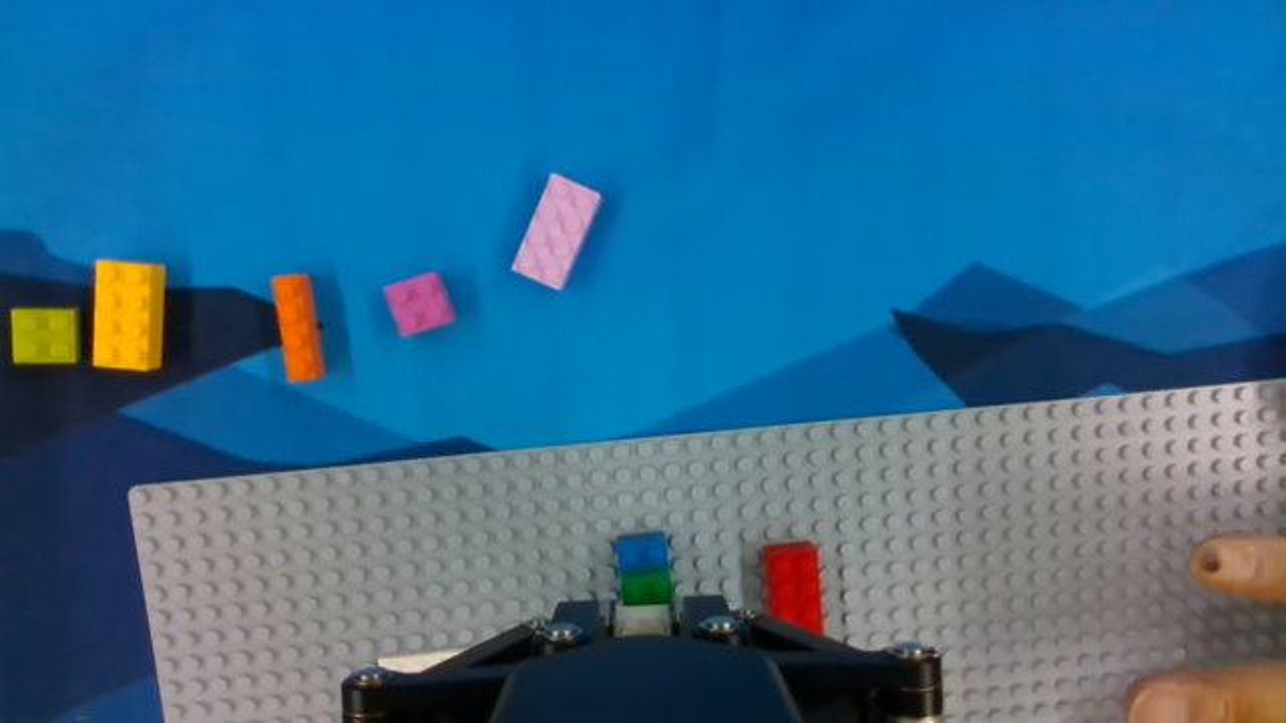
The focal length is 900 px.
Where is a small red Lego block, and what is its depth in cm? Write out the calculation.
Position in the image: (792, 573)
Edge pixels: (768, 591), (820, 587)
Size in pixels = √((820 - 768)² + (591 - 587)²) = 52 px
Actual size ≈ 1.7 cm
Distance = focal length × actual size / size in pixels = 900 × 1.7 / 52 = 29.4 cm
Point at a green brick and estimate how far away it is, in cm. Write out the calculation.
Position in the image: (646, 583)
Edge pixels: (621, 586), (672, 586)
Size in pixels = 672 - 621 = 51 px
Actual size ≈ 1.6 cm
Distance = focal length × actual size / size in pixels = 900 × 1.6 / 51 = 28.2 cm
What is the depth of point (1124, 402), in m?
0.303
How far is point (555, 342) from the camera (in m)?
0.291
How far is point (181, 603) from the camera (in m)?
0.295
